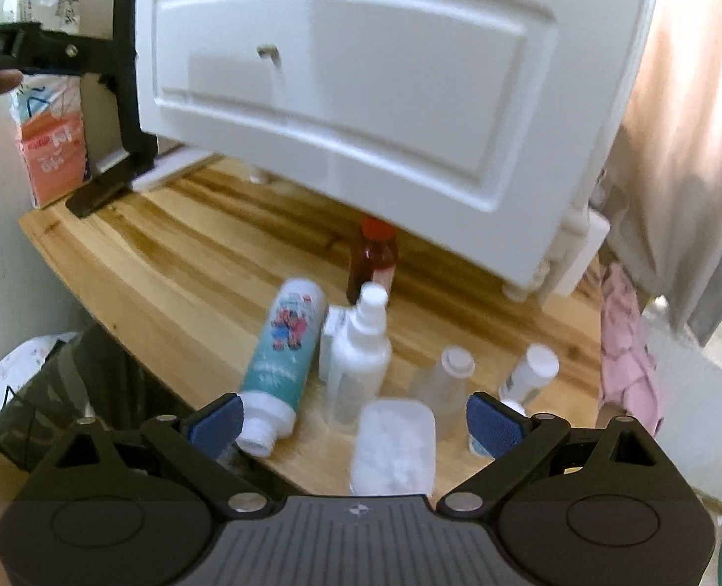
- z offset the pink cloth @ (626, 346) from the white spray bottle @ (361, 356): 12.8 in.
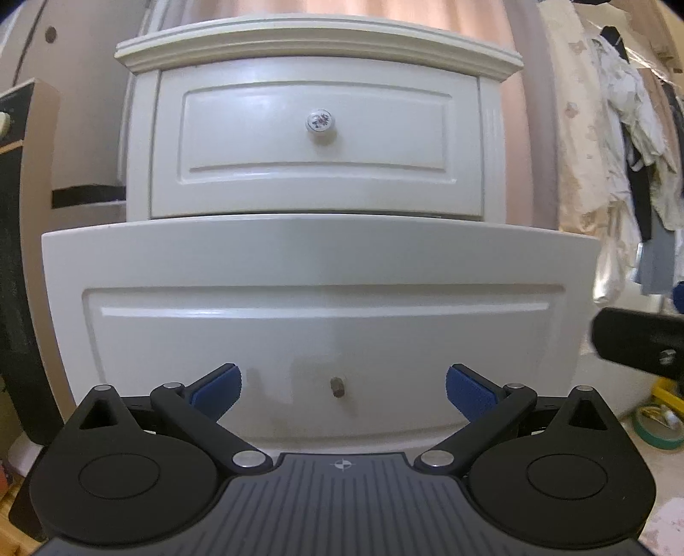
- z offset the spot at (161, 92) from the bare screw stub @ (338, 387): 4.4 in.
